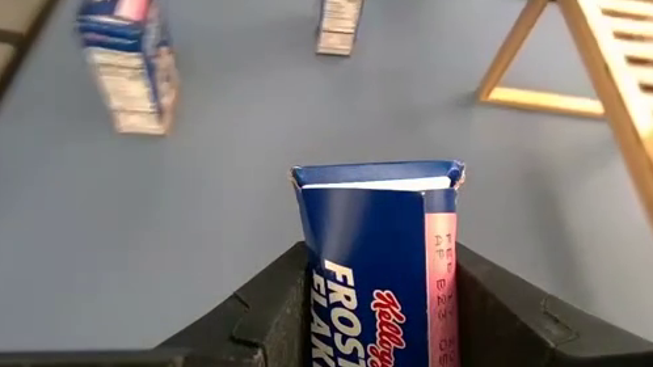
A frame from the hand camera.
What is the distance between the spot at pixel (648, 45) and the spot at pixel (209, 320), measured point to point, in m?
~0.372 m.

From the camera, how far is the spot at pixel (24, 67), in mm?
~422 mm.

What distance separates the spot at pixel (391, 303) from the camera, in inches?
~3.2 in.

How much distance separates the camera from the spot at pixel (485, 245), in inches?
~15.4 in.

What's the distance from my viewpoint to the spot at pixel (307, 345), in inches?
~3.5 in.

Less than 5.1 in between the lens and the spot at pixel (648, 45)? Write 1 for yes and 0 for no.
0

